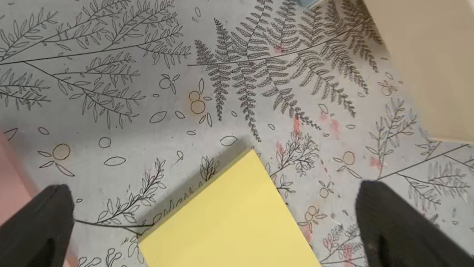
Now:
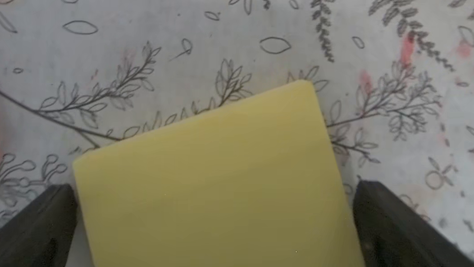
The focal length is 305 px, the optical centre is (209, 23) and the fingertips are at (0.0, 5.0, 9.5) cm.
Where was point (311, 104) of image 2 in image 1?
[261, 168]
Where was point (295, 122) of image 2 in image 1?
[256, 181]
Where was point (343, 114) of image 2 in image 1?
[271, 170]
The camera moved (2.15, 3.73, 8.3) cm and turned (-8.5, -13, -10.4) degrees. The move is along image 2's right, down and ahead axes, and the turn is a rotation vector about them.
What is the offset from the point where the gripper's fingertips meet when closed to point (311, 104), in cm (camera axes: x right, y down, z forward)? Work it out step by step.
Match in image 1: (261, 168)
Lens distortion: small, but non-square pixels can throw off triangulation
Estimated depth ≈ 9.5 cm
Right of the camera = (x - centre x) × depth / focal length = (311 - 209) × 9.5 / 305 = 3.2 cm
Down from the camera = (y - centre y) × depth / focal length = (104 - 23) × 9.5 / 305 = 2.5 cm
Offset = (right, down, depth) - fingertips = (3.2, 2.5, 9.5) - (0.0, 5.0, 9.5) = (3.2, -2.5, 0.0) cm
Is that point where the fingertips would close? no
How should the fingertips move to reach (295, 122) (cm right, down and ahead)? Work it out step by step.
Match in image 1: (256, 181)
Lens distortion: small, but non-square pixels can throw off triangulation
Estimated depth ≈ 9.3 cm
Right of the camera ≈ 2.6 cm
Down from the camera ≈ 2.8 cm
Offset = (right, down, depth) - fingertips = (2.6, 2.8, 9.3) - (0.0, 5.0, 9.5) = (2.6, -2.2, -0.2) cm
Is that point where the fingertips would close? no
